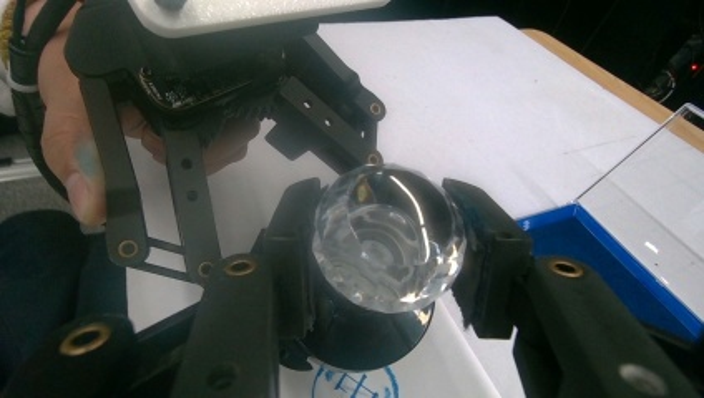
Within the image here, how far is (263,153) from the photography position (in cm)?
26.4

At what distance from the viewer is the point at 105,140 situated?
0.104 m

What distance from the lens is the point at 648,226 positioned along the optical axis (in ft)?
0.874

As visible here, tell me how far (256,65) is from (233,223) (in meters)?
0.120

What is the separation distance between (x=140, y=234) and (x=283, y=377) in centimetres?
9.7

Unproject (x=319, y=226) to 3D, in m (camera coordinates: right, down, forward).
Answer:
(-0.008, 0.007, 0.086)

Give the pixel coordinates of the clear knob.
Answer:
(387, 237)

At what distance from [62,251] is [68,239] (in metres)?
0.010

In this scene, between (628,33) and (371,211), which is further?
(628,33)

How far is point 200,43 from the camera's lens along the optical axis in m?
0.106

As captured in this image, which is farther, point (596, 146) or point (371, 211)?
point (596, 146)

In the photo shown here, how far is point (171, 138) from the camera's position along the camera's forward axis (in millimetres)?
113

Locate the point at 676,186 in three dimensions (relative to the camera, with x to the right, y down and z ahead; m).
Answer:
(0.235, -0.009, 0.259)

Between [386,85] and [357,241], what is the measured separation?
297 mm

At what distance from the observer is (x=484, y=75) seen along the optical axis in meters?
0.398

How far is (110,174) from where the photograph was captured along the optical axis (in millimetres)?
103

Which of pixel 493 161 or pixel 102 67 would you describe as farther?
pixel 493 161

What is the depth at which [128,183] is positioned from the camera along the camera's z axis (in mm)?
104
